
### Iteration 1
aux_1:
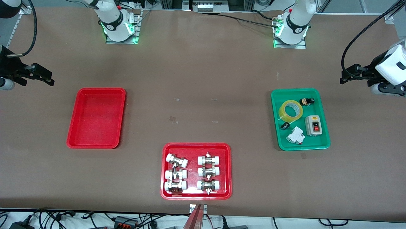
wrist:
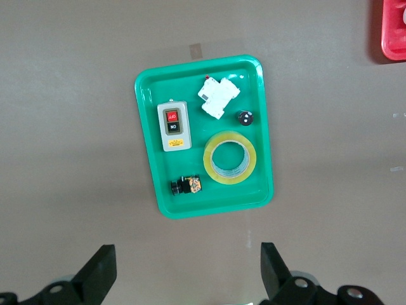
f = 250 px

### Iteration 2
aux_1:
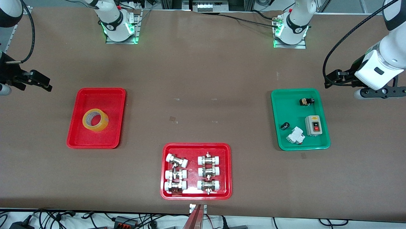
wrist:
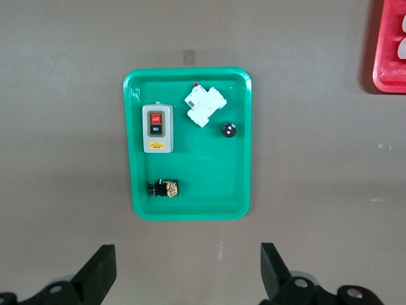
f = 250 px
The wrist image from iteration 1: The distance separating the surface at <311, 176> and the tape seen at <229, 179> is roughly 20 cm.
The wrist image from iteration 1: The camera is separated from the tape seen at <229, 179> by 53 cm.
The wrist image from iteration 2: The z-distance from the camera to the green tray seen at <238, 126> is 54 cm.
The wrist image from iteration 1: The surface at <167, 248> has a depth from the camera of 62 cm.
